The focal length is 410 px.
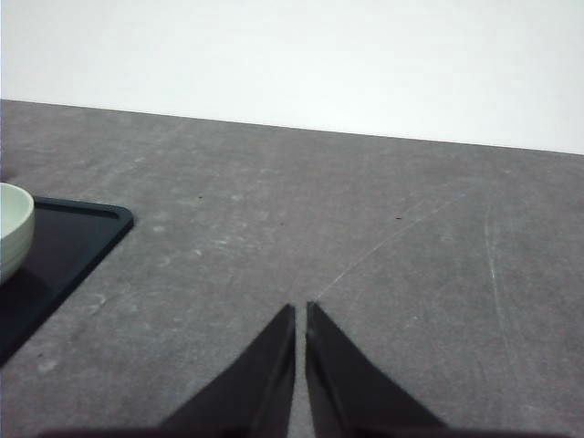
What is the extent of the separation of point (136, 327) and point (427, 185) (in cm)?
39.9

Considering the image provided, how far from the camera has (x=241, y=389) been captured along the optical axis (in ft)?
0.256

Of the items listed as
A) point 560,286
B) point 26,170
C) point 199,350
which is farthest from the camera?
point 26,170

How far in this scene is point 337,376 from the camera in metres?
0.083

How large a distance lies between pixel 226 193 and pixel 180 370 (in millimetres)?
254

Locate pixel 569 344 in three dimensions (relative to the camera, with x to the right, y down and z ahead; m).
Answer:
(0.202, 0.095, 0.309)

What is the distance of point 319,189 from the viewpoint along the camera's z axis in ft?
1.684

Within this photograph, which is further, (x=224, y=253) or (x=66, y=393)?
(x=224, y=253)

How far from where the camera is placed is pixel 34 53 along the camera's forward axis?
70.1 cm

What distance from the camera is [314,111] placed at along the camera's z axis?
70.4cm

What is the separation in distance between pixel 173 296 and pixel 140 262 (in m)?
0.057

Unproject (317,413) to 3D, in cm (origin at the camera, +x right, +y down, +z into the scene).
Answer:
(0.4, 4.7, 9.9)

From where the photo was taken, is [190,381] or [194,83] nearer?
[190,381]

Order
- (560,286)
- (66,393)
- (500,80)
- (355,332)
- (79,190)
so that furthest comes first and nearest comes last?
1. (500,80)
2. (79,190)
3. (560,286)
4. (355,332)
5. (66,393)

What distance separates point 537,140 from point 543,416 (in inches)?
22.13

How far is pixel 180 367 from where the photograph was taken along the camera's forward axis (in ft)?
0.880

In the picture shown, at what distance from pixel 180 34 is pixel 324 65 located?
23.6 cm

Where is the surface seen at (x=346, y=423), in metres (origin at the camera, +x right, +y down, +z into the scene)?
(0.008, 0.034, 0.068)

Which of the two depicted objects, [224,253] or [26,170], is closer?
[224,253]

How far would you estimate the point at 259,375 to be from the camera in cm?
8.3

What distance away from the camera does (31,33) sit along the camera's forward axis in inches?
26.98

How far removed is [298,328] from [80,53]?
0.644 metres

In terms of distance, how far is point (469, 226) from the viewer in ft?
1.497
